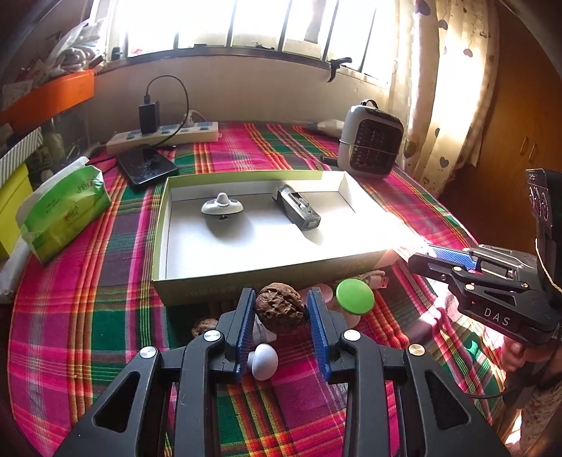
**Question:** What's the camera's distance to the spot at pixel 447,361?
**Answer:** 0.144 m.

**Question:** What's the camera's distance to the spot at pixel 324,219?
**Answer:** 0.264 m.

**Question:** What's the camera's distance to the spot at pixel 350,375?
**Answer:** 0.065 m.

